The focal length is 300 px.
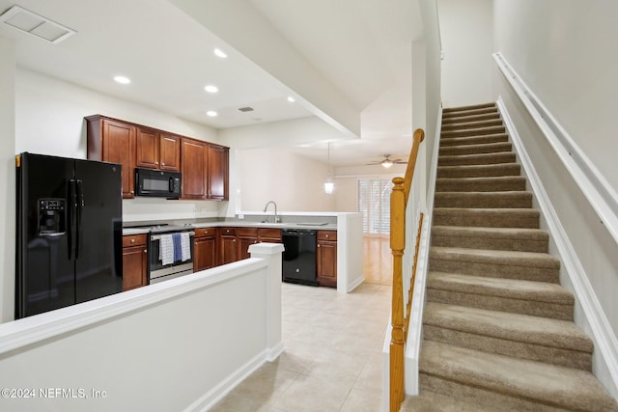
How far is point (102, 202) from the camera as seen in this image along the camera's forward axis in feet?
10.6

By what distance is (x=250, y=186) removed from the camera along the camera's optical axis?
23.1 feet

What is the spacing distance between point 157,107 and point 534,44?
4.71 meters

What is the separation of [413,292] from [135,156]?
3987 millimetres

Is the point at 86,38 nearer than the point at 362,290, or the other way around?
the point at 86,38

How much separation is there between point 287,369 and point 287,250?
104 inches

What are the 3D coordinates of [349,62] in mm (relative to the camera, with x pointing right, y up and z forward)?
(433, 1554, 3230)

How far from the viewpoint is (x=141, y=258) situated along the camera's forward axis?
394 cm

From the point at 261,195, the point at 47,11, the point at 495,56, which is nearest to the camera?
the point at 47,11

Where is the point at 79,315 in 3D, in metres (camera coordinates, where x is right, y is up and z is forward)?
(-0.95, -0.45, 1.24)

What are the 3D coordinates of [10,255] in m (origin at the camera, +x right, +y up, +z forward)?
(-2.54, -0.42, 2.54)

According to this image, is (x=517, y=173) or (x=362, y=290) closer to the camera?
(x=517, y=173)

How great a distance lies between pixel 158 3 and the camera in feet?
5.42

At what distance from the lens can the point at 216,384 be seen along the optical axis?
6.36 ft

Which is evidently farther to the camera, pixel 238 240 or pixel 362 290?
pixel 238 240

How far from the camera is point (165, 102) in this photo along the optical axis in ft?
14.1

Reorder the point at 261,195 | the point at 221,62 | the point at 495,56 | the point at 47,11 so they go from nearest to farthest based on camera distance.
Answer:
the point at 47,11 → the point at 221,62 → the point at 495,56 → the point at 261,195

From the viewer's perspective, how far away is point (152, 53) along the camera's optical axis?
2.86 metres

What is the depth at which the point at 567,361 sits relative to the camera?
165 centimetres

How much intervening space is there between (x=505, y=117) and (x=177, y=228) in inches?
194

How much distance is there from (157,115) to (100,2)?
269 centimetres

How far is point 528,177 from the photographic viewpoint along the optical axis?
2885 millimetres

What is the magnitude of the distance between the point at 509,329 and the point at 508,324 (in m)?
0.05
